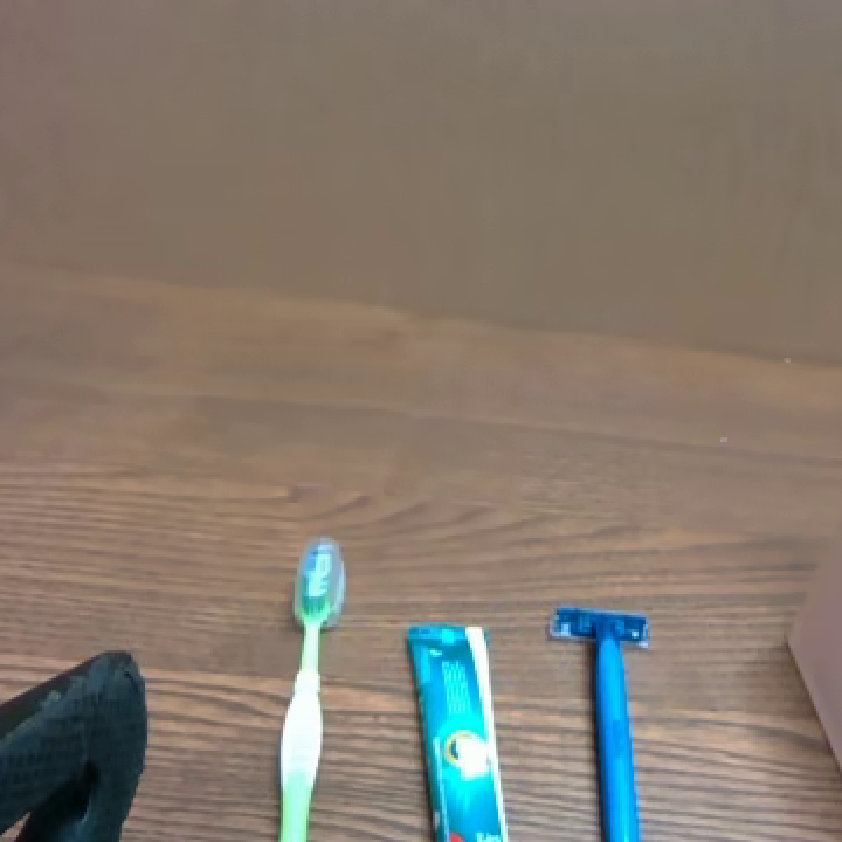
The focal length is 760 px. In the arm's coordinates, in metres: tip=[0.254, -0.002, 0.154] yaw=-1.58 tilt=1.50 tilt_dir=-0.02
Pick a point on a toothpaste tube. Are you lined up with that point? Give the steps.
Toothpaste tube: pixel (452, 658)
Where the gripper would land if lowered straight down: below the image
Offset right in the image ≈ -0.003 m
Offset up in the image ≈ 0.147 m
Image right, in the arm's axes = (cos(yaw), sin(yaw)) = (cos(-1.58), sin(-1.58)) = (-0.009, -1.000)
Image up, in the arm's axes = (-sin(yaw), cos(yaw)) = (1.000, -0.009)
Move = offset right × image right + offset up × image up = -0.003 × (-0.009, -1.000) + 0.147 × (1.000, -0.009) = (0.147, 0.002) m
Goal = tip + move = (0.254, -0.002) + (0.147, 0.002) = (0.401, 0.000) m
Distance to move = √(0.147² + 0.002²) = 0.147 m
Lined up (within 0.02 m)? 0.147 ≥ 0.02, so no
